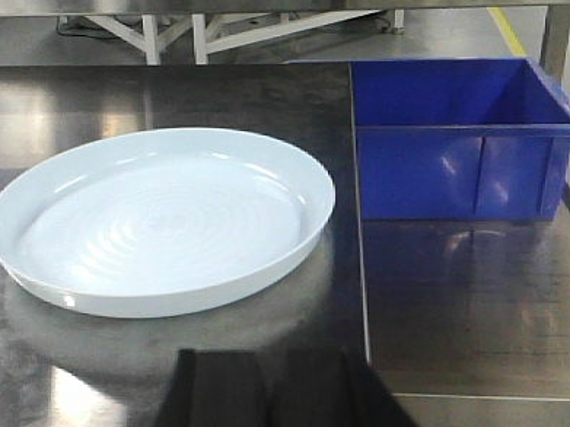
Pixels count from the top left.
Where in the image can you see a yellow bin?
I don't see a yellow bin.

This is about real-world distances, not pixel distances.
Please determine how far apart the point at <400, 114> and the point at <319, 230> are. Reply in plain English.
Close to 33.5 inches.

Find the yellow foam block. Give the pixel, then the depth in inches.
I can't see the yellow foam block here.

